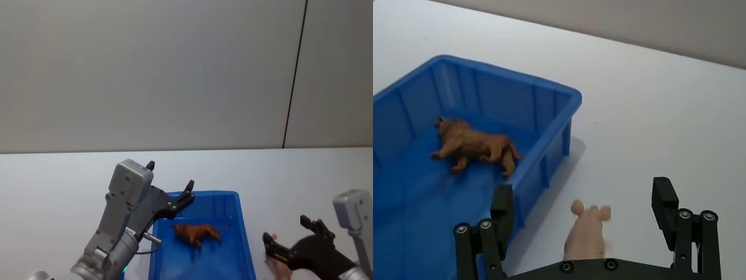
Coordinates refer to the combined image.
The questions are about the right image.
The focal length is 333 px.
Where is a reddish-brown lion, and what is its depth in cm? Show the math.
Location: (475, 143)
Endpoints: (442, 144), (518, 152)
Size in the image = sqrt((518 - 442)**2 + (152 - 144)**2) = 76 px
Real size ~ 7.4 cm
Distance from the camera = focal length * real size / size in the image = 333 * 7.4 / 76 = 32.4 cm
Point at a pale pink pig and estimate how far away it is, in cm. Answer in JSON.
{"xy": [585, 232], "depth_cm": 23.5}
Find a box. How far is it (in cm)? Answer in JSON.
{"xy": [556, 93], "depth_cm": 33.3}
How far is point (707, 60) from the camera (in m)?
0.528
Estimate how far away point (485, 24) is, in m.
0.606
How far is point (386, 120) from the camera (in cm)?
32.1
